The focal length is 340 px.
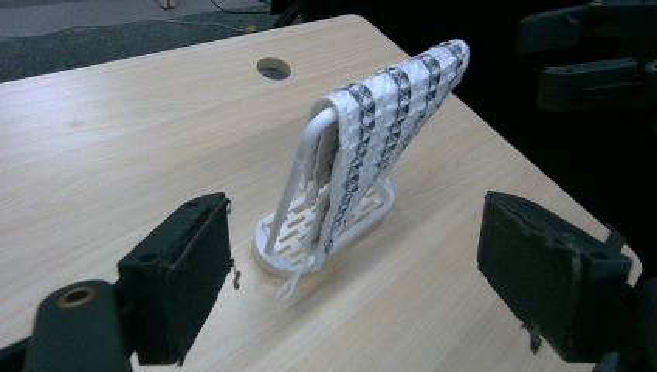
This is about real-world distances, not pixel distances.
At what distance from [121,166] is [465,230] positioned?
0.384 m

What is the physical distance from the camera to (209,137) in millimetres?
383

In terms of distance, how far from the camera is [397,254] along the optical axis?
358 millimetres

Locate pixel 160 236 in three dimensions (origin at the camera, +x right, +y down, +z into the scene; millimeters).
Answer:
(-36, 11, 72)

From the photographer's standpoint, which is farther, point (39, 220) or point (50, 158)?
point (50, 158)

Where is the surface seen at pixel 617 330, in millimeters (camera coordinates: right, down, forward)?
(53, 27, 61)

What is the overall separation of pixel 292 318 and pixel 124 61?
0.372 meters

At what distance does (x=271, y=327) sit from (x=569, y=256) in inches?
10.40

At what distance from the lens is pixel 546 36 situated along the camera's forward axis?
23.1cm

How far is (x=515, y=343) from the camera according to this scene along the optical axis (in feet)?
1.100

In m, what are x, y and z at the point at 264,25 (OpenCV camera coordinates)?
(-0.320, -0.798, 1.663)

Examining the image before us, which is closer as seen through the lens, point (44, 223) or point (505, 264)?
point (505, 264)

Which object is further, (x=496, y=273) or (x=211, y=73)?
(x=211, y=73)

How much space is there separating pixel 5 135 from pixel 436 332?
45.6cm

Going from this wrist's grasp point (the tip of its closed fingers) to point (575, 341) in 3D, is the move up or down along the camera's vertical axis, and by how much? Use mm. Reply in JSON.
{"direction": "down", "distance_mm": 23}

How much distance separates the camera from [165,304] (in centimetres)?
6.5

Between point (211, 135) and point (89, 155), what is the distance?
0.395 feet

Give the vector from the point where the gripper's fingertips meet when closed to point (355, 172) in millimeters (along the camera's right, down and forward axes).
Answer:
(7, -16, 98)

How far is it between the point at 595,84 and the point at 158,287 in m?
0.217

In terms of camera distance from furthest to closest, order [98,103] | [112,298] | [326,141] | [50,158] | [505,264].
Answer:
[98,103] → [50,158] → [326,141] → [505,264] → [112,298]

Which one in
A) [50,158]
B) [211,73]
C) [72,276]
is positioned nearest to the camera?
[72,276]

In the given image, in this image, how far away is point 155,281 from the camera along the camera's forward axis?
63 millimetres

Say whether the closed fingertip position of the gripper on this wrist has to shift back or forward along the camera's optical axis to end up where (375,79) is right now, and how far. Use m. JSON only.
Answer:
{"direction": "forward", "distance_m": 0.074}

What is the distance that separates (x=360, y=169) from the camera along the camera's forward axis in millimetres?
214

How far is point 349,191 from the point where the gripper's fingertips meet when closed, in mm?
108

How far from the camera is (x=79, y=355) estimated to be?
0.049 m

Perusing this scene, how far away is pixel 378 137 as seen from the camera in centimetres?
20.5
